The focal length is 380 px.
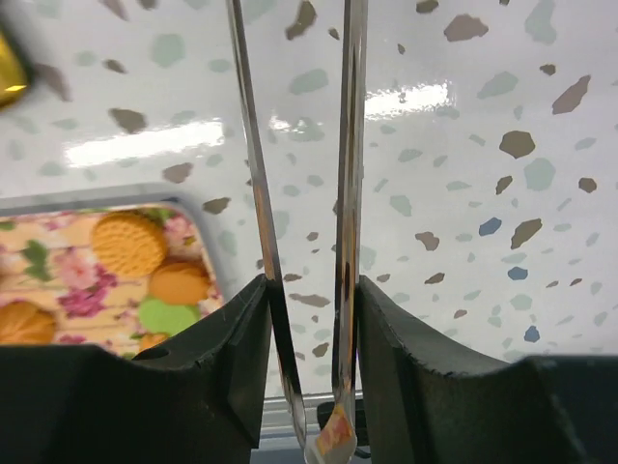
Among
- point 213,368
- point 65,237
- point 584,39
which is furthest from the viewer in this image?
point 65,237

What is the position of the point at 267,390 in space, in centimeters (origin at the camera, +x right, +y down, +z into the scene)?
(-4.6, 14.5, 36.1)

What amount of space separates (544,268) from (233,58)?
0.820 ft

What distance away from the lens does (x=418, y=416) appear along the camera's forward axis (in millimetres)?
59

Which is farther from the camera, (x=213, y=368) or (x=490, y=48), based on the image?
(x=490, y=48)

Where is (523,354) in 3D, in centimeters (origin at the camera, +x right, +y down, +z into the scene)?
(18.1, 10.2, 32.9)

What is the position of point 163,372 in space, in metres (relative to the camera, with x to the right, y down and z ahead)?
(-0.018, 0.016, 0.044)

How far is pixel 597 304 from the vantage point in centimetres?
29.4

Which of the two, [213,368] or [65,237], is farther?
[65,237]

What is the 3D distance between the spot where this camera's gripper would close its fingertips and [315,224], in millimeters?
107

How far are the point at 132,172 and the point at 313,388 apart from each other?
247 millimetres

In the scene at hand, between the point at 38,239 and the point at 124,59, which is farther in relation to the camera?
the point at 38,239

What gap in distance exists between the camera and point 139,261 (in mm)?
253

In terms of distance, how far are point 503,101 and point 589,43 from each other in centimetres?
4.6

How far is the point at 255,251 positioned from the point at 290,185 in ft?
0.190

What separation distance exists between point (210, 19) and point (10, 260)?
0.222 meters

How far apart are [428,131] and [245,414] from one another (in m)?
0.181

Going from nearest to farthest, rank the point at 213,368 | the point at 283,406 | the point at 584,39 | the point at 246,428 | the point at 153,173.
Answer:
the point at 213,368 < the point at 246,428 < the point at 584,39 < the point at 153,173 < the point at 283,406

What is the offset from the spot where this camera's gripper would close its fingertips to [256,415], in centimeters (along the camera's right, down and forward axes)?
(-1.6, 3.2, -4.2)

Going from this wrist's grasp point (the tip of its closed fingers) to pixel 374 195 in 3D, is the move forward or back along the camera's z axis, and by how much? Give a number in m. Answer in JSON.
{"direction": "forward", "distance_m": 0.091}

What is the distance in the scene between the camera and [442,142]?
220 mm

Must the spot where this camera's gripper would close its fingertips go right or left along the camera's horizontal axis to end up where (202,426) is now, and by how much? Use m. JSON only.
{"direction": "left", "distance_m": 0.017}

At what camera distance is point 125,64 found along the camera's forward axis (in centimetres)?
19.7

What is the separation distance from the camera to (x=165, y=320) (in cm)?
28.9

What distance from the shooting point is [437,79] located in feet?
0.657

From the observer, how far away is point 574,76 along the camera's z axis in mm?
199

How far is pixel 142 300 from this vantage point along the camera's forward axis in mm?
287
